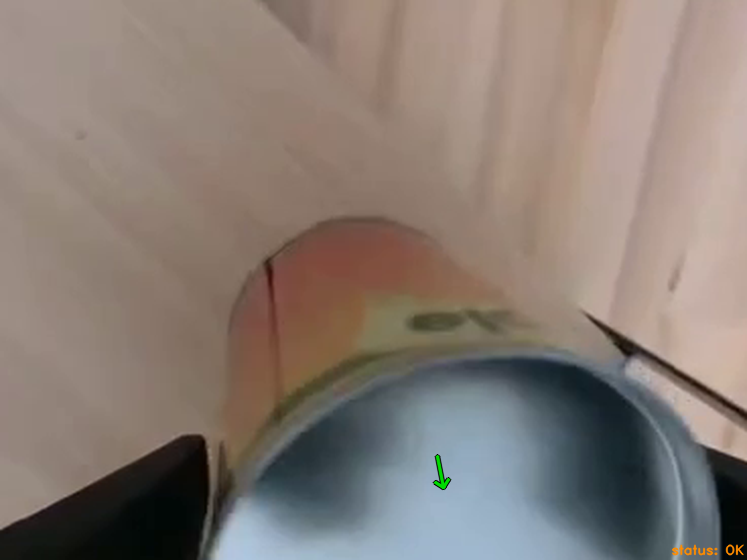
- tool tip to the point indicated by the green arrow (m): 0.017
